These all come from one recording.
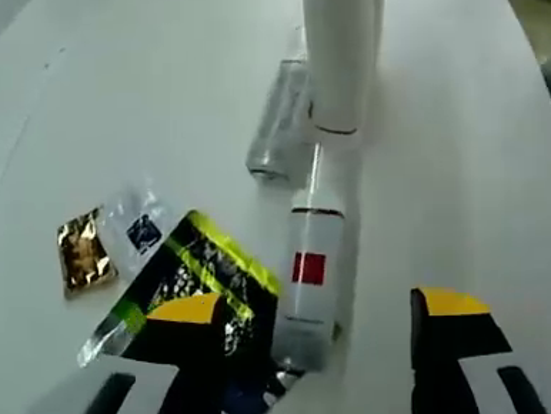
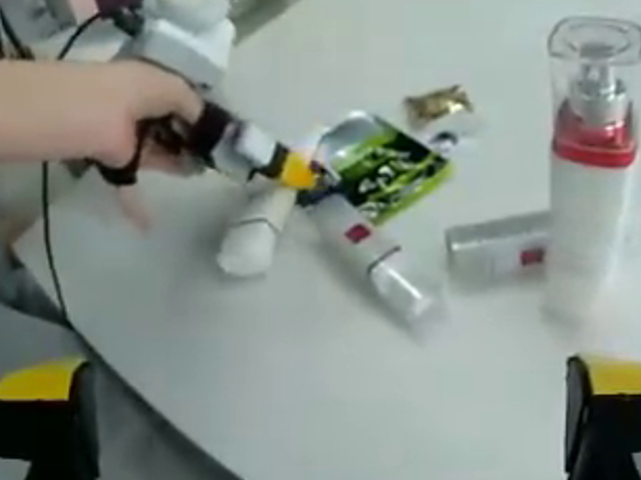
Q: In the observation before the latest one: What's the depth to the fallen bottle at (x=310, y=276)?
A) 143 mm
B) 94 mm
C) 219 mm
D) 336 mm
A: A
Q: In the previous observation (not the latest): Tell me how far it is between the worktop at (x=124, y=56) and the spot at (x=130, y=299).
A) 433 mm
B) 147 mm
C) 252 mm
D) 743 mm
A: C
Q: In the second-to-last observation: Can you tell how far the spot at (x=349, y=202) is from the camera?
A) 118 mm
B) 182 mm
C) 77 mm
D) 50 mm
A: B
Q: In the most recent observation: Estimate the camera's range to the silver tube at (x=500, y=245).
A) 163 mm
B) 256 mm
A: B
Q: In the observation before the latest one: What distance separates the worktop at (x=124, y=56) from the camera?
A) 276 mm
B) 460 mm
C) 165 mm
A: A
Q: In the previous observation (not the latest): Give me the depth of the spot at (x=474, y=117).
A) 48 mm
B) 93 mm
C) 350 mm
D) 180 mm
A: D
